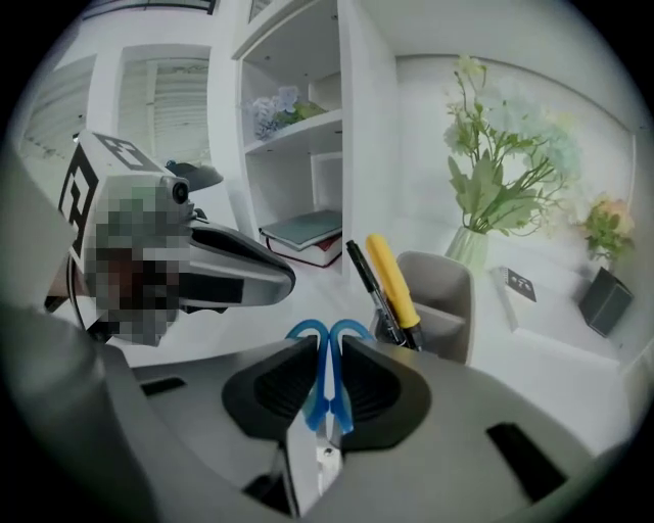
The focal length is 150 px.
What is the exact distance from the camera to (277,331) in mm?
193

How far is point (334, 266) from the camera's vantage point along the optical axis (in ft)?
1.015

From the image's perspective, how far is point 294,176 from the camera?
0.418 metres

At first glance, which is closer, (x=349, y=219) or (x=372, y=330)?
(x=372, y=330)

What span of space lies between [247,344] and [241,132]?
1.368 ft

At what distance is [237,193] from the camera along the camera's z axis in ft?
2.752

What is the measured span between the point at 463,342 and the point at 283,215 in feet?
1.522

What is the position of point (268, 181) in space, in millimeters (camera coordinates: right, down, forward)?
(-159, -205, 354)

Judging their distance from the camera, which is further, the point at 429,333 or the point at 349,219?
the point at 349,219

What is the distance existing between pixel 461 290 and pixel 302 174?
48.8 cm

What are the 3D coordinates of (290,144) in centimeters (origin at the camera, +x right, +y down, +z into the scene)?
(-8.1, -23.8, 26.6)

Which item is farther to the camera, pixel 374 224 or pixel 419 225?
pixel 419 225

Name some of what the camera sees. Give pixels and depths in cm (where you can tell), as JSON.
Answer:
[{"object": "grey pen holder", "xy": [450, 292], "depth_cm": 16.1}, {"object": "pens", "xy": [393, 282], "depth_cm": 13.3}, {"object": "blue-handled scissors", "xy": [328, 394]}]

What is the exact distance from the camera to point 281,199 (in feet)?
1.334

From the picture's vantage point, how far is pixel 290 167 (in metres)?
0.394

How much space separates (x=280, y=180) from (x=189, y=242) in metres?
0.371

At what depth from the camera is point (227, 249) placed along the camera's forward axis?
123 millimetres

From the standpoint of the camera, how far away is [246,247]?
0.385 feet
